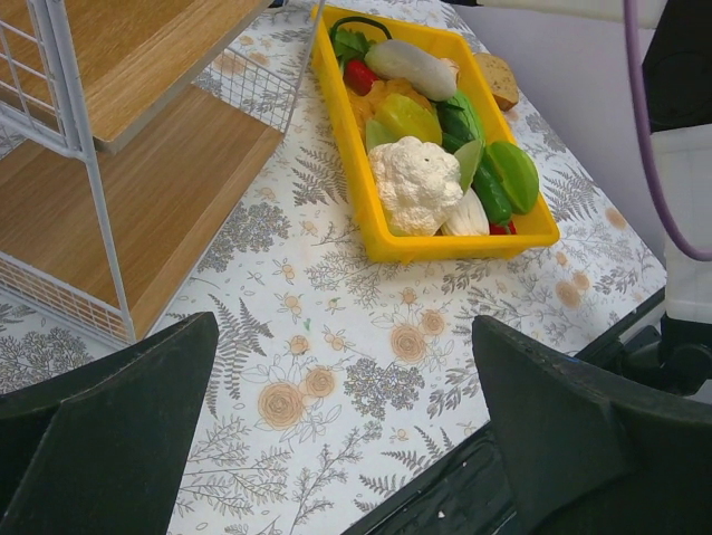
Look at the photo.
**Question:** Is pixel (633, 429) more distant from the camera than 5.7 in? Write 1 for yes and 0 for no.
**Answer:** 0

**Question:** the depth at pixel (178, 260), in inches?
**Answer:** Around 15.4 in

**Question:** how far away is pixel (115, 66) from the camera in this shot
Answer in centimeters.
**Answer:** Around 17.2 cm

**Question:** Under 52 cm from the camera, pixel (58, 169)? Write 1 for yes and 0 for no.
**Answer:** 1

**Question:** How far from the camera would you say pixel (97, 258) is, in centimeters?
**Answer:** Around 36.6 cm

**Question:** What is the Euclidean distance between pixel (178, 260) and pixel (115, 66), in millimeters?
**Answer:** Around 241 mm

